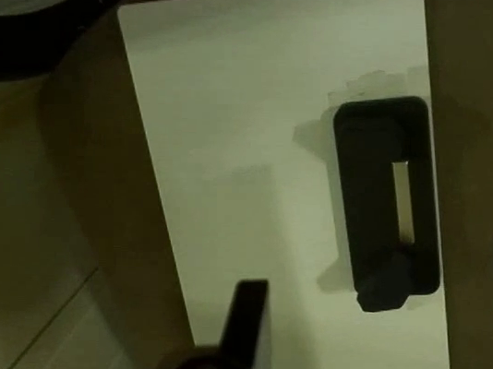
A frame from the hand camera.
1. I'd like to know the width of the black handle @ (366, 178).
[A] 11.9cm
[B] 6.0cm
[B] 6.0cm
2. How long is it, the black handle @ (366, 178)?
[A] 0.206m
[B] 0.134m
[B] 0.134m
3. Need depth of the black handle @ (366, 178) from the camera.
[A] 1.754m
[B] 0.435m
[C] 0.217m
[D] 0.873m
[B] 0.435m
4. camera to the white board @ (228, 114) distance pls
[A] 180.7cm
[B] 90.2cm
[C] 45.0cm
[C] 45.0cm
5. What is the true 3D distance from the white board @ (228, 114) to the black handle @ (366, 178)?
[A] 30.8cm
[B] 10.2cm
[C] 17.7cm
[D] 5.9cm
[B] 10.2cm
